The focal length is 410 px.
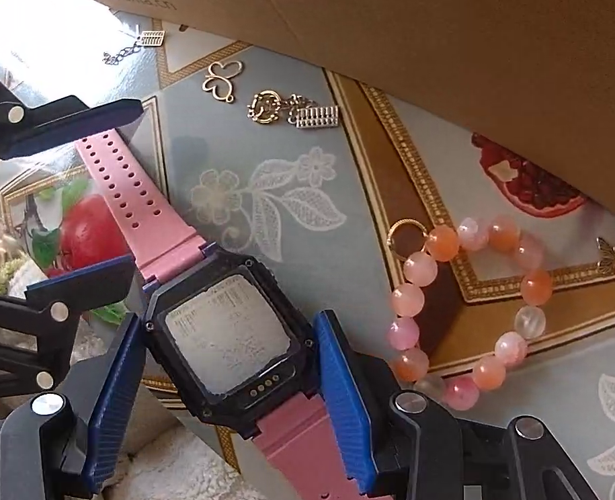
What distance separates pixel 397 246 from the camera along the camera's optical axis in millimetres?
135

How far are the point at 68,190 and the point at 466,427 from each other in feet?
0.63

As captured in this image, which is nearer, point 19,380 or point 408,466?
point 408,466

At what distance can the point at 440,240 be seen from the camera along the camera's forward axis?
0.12 meters

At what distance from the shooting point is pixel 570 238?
0.12 metres

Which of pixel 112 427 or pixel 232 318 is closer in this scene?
pixel 112 427

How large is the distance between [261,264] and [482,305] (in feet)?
0.24

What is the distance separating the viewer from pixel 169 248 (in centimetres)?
13.2

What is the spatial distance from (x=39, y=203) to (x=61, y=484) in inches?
6.91

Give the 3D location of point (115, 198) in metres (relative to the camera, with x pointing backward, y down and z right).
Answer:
(-0.142, -0.019, -0.071)

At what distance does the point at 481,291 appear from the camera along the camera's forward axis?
124mm

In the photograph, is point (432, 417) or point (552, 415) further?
point (552, 415)

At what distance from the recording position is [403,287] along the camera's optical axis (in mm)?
126

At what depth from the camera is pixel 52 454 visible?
0.06 metres

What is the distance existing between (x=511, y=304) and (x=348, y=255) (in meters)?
0.06

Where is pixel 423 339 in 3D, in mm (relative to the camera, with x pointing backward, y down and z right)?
(-128, 28, 38)

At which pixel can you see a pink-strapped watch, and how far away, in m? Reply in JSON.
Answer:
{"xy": [230, 341], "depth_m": 0.121}

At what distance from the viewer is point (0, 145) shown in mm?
114
